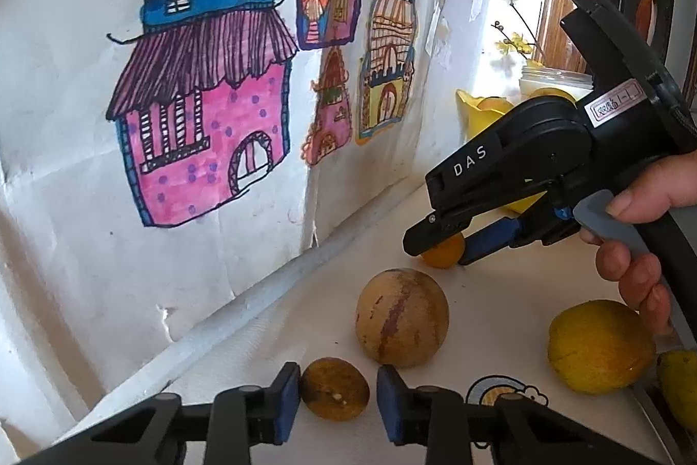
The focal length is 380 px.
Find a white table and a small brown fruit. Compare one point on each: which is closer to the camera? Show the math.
White table: at (504, 279), depth ≈ 26.4 cm
Small brown fruit: at (335, 388), depth ≈ 14.8 cm
Depths: 14.8 < 26.4
Answer: small brown fruit
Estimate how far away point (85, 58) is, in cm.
7.0
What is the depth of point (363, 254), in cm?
26.2
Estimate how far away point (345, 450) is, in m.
0.146
